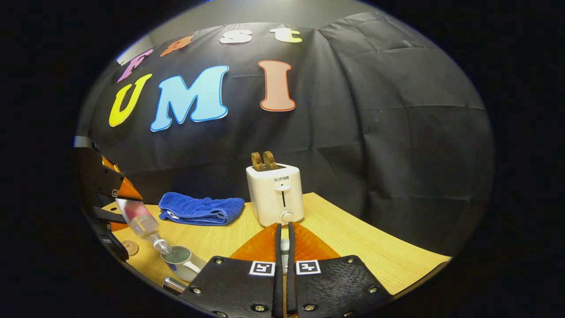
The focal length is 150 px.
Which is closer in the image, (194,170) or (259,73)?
(194,170)

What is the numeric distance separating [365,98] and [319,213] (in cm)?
53.1

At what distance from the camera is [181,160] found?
442 millimetres

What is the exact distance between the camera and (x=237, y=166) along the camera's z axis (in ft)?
1.72

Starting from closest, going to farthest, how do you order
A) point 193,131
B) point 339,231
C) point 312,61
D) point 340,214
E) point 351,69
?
point 339,231 → point 340,214 → point 193,131 → point 351,69 → point 312,61

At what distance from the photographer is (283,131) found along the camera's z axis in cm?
57.5

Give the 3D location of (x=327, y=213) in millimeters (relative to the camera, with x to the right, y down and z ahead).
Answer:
(134, 175, 380)

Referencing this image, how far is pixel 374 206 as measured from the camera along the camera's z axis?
44.9cm

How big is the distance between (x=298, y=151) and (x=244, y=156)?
0.23 meters

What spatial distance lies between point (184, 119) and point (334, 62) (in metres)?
0.79

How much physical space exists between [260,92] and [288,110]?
0.15 meters

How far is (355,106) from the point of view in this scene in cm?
50.1

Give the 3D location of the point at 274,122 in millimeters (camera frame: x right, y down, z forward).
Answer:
(-35, -185, 559)

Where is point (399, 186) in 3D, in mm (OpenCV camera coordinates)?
(411, 97, 366)

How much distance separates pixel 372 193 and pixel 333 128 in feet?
1.15

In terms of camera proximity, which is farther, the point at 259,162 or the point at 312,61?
the point at 312,61

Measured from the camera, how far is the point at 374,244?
0.622 feet

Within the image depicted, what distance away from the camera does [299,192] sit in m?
0.35

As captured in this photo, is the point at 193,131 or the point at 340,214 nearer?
the point at 340,214

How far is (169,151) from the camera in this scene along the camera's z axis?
16.45 inches

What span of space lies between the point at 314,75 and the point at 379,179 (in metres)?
0.62

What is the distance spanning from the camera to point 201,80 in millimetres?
428

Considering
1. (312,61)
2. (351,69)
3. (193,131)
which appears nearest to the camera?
(193,131)
